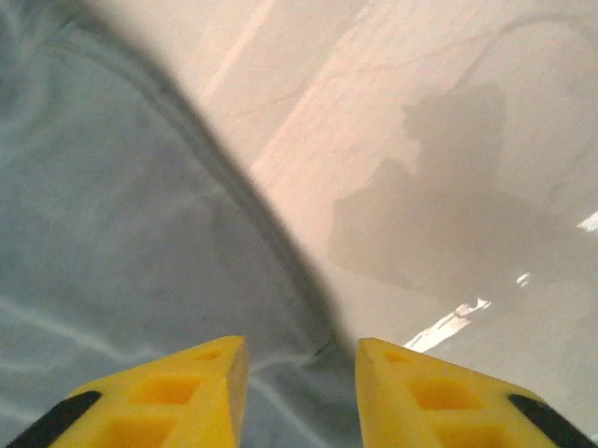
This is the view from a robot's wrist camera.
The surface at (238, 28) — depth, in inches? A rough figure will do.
roughly 5 inches

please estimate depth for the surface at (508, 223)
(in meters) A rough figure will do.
roughly 0.11 meters

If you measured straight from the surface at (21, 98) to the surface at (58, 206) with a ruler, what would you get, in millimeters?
roughly 52 millimeters

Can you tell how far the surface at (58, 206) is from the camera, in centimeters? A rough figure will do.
roughly 18 centimeters

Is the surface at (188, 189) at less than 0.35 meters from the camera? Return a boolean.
true

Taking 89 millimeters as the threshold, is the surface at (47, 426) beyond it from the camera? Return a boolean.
false

